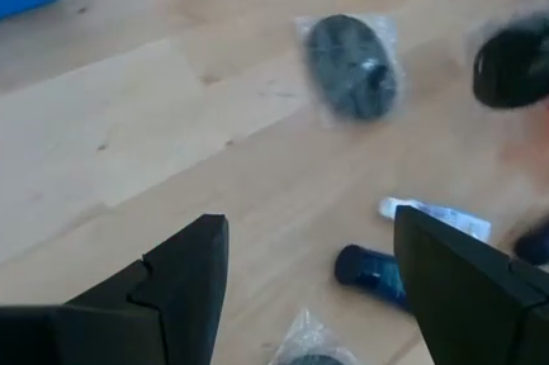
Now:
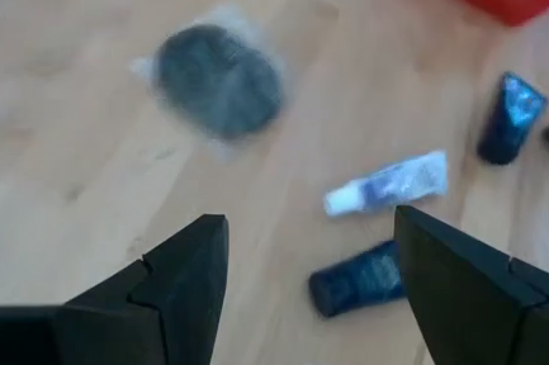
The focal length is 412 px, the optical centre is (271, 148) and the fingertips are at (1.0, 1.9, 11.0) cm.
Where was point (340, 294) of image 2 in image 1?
[368, 270]
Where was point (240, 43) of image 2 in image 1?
[381, 54]
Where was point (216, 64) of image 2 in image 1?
[357, 53]
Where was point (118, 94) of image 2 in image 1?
[274, 32]
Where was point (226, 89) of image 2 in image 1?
[355, 75]
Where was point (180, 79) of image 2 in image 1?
[325, 49]
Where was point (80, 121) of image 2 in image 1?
[238, 33]
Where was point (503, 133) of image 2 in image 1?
[547, 239]
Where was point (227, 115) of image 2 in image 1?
[345, 95]
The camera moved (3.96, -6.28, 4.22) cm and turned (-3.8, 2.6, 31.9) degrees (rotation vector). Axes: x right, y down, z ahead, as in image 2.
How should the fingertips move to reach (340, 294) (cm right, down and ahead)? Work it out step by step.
Match in image 1: (368, 270)
Lens distortion: small
Corrected for the turn = (368, 270) rotated by (3.8, -2.6, -31.9) degrees = (389, 178)
Shift in y = 178 - 294 = -116 px
Pixels from centre = 178 - 148 = 30 px
Depth = (focal length * move down - pixels from centre * move ahead) / shift = (412 * (-6.28) - 30 * 4.22) / (-116) = (-2587.36 - 126.6) / (-116) = -2713.96 / (-116) = 23.4 cm
Right of the camera = (x - centre x) * depth / focal length = (340 - 271) * 23.4 / 412 = 3.9 cm
Down from the camera = (y - centre y) * depth / focal length = (294 - 148) * 23.4 / 412 = 8.3 cm
Offset = (right, down, depth) - fingertips = (3.9, 8.3, 23.4) - (1.0, 1.9, 11.0) = (2.9, 6.4, 12.4) cm
Would closing now pinch that exact spot? no
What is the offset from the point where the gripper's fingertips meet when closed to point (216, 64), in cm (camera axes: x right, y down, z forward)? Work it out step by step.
Match in image 1: (357, 53)
Lens distortion: small
Corrected for the turn = (357, 53) rotated by (3.8, -2.6, -31.9) degrees = (269, -1)
Shift in y = -1 - 64 = -65 px
Pixels from centre = -1 - 148 = -149 px
Depth = (focal length * move down - pixels from centre * move ahead) / shift = (412 * (-6.28) - (-149) * 4.22) / (-65) = (-2587.36 - (-628.78)) / (-65) = -1958.58 / (-65) = 30.1 cm
Right of the camera = (x - centre x) * depth / focal length = (216 - 271) * 30.1 / 412 = -4.0 cm
Down from the camera = (y - centre y) * depth / focal length = (64 - 148) * 30.1 / 412 = -6.1 cm
Offset = (right, down, depth) - fingertips = (-4.0, -6.1, 30.1) - (1.0, 1.9, 11.0) = (-5.0, -8.0, 19.1) cm
Would closing now pinch that exact spot? no
